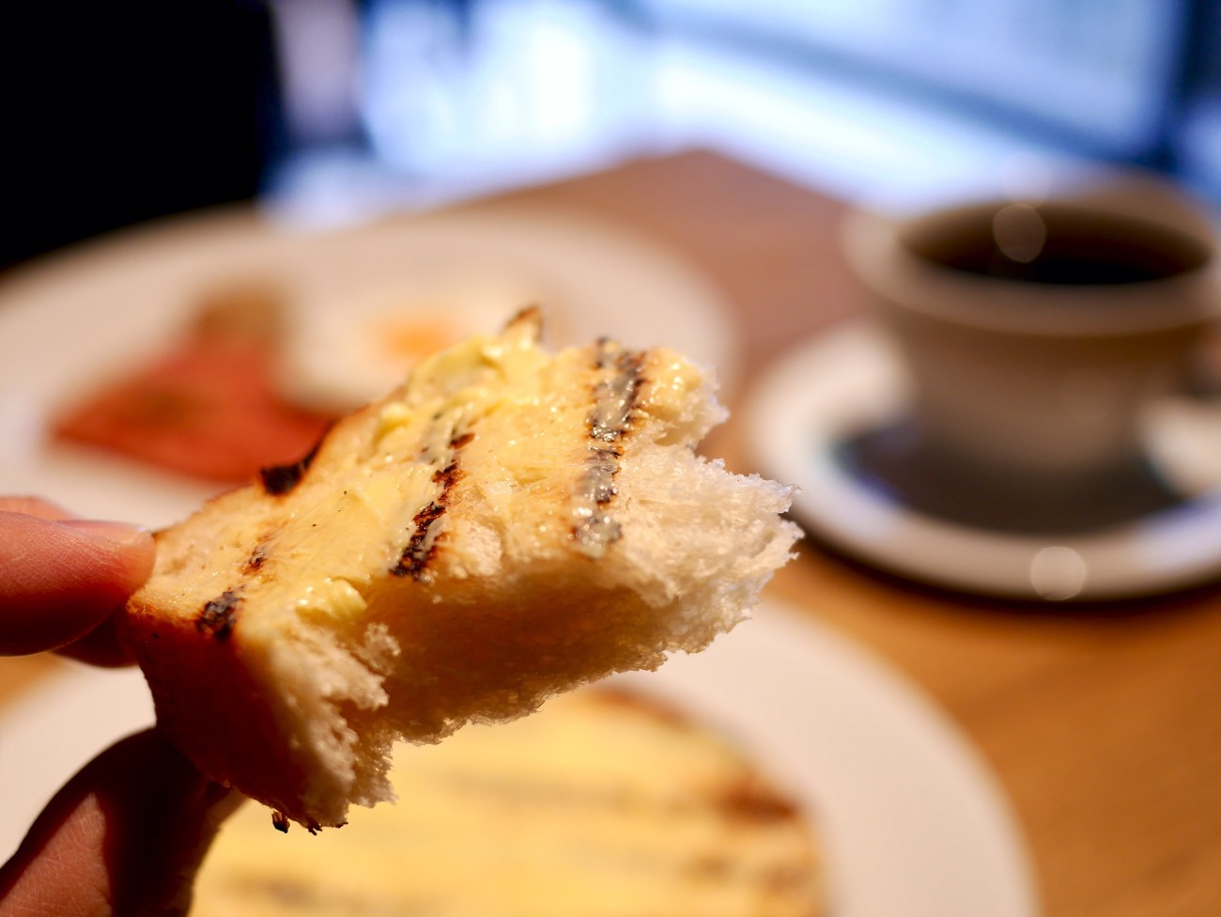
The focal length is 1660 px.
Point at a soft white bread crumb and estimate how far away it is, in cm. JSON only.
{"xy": [450, 567], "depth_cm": 17.9}
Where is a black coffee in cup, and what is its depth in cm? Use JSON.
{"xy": [1055, 244], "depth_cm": 40.0}
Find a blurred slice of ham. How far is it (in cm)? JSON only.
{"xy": [206, 398], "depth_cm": 50.8}
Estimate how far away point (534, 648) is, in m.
0.184
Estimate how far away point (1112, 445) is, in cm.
37.3
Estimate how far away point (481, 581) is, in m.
0.178
